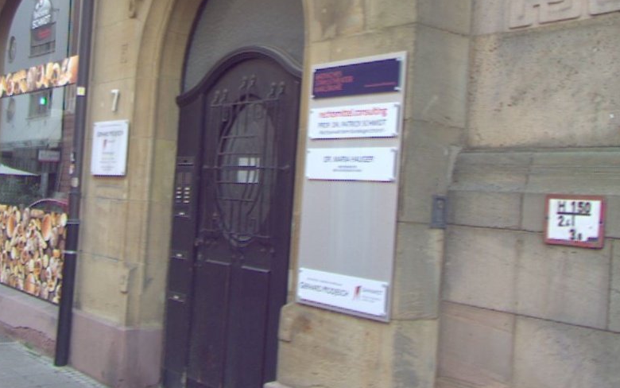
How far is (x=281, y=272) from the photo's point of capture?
4.31 m

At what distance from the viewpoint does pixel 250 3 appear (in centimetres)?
631

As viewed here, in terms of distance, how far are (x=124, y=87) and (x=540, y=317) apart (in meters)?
3.43

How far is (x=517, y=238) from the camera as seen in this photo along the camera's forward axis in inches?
140

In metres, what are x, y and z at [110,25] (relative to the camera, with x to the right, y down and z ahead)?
(-1.54, -1.25, 5.88)

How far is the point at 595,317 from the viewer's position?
129 inches

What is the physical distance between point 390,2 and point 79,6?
322 cm

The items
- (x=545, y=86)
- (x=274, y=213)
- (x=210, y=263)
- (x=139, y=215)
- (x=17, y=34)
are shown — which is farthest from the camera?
(x=17, y=34)

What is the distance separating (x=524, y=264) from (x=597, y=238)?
13.1 inches

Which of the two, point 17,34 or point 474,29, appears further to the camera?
point 17,34

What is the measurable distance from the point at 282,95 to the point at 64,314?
8.40 ft

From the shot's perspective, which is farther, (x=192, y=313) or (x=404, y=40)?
(x=192, y=313)

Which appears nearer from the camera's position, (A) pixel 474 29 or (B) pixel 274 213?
(A) pixel 474 29

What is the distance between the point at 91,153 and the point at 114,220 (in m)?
0.67

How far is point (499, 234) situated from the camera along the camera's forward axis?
3.62 metres

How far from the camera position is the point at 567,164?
3.49m

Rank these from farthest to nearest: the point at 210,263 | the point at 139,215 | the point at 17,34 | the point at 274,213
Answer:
1. the point at 17,34
2. the point at 139,215
3. the point at 210,263
4. the point at 274,213

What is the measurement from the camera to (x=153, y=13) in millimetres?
5473

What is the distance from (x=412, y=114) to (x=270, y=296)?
1281mm

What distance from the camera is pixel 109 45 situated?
581cm

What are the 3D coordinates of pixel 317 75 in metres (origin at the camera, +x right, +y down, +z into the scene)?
(0.03, -0.58, 4.06)

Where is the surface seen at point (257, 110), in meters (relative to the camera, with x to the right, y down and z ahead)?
(-0.33, -0.49, 4.84)

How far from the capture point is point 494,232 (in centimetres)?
365
